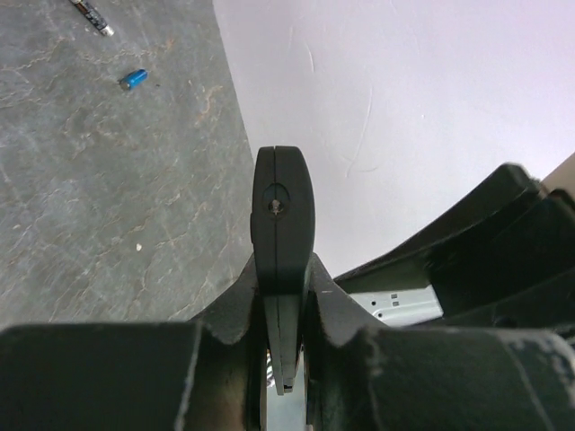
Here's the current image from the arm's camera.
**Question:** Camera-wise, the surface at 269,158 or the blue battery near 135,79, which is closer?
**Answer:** Looks like the surface at 269,158.

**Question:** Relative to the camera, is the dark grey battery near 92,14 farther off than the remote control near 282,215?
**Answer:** Yes.

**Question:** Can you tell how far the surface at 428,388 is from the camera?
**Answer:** The surface at 428,388 sits about 3.0 centimetres away.

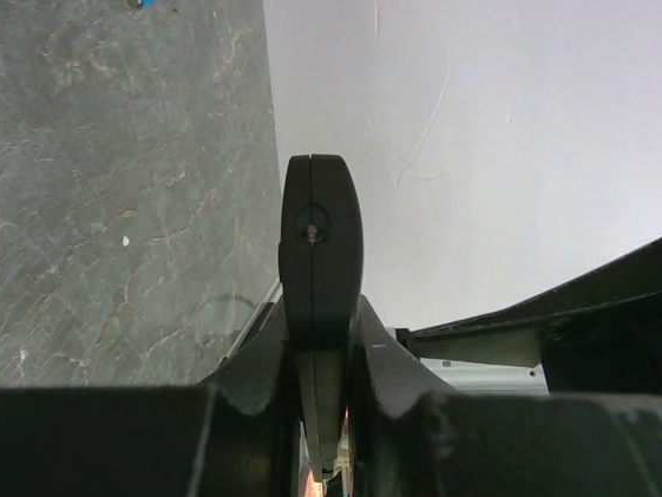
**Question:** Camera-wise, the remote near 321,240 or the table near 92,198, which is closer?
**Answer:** Looks like the remote.

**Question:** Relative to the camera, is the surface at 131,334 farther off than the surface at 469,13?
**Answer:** No.

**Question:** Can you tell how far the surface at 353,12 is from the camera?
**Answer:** The surface at 353,12 sits about 68.9 centimetres away.

